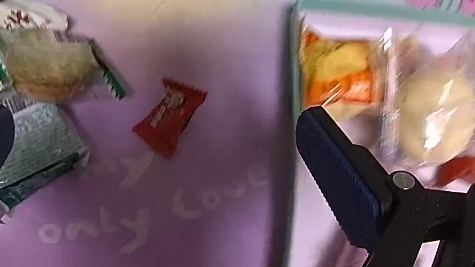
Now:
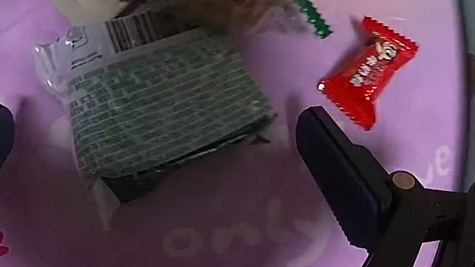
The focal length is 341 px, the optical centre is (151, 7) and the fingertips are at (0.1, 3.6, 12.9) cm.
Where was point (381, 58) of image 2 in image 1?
[169, 107]
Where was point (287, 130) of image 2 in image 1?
[110, 161]
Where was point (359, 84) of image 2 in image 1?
[155, 126]
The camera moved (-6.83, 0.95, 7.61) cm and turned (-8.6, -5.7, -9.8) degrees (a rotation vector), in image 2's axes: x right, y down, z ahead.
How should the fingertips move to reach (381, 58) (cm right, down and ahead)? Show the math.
Same point in image 1: (169, 107)
Lens distortion: too large to triangulate
Estimated depth ≈ 11.0 cm
Right of the camera ≈ 9.0 cm
Down from the camera ≈ 2.0 cm
From the fingertips = (right, down, depth) - fingertips = (9.0, 2.0, 11.0) - (0.1, 3.6, 12.9) = (8.9, -1.6, -1.9) cm
Between the fingers? no
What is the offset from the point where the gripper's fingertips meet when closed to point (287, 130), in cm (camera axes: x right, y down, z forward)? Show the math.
Same point in image 1: (110, 161)
Lens distortion: too large to triangulate
Estimated depth ≈ 11.4 cm
Right of the camera ≈ 5.1 cm
Down from the camera ≈ 4.6 cm
From the fingertips = (right, down, depth) - fingertips = (5.1, 4.6, 11.4) - (0.1, 3.6, 12.9) = (5.0, 1.0, -1.5) cm
Between the fingers? maybe
